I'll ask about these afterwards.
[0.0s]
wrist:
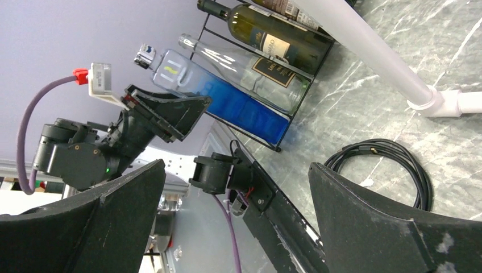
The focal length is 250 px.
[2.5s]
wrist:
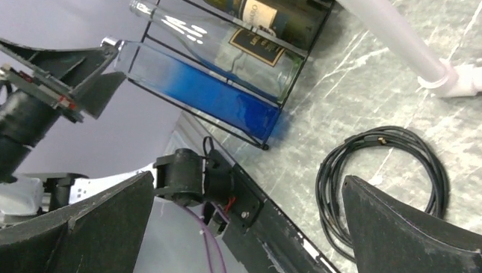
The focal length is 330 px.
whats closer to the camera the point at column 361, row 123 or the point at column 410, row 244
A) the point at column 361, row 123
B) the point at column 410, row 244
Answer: B)
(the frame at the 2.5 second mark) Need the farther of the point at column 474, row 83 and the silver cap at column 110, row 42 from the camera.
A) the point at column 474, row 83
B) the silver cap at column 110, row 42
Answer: B)
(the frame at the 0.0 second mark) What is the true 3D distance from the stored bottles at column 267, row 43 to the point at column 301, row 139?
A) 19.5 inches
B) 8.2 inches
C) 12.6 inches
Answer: B)
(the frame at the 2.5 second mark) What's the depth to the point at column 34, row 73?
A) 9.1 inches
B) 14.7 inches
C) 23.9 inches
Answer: B)
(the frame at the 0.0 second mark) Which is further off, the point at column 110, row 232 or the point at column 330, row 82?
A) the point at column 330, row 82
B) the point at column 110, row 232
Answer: A)
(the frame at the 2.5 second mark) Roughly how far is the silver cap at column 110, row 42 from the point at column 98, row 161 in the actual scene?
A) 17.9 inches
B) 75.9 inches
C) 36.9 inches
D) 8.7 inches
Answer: A)
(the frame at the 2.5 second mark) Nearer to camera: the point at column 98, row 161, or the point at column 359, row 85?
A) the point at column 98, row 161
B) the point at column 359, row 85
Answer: B)
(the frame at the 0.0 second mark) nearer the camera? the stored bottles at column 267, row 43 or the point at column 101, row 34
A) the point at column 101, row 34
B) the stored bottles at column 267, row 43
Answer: B)
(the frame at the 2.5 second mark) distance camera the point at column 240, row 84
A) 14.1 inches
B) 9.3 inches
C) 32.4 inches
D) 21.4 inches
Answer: D)
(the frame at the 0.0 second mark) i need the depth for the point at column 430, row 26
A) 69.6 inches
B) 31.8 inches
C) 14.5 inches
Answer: C)
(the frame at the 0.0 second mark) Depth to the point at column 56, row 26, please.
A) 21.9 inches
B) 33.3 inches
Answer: A)
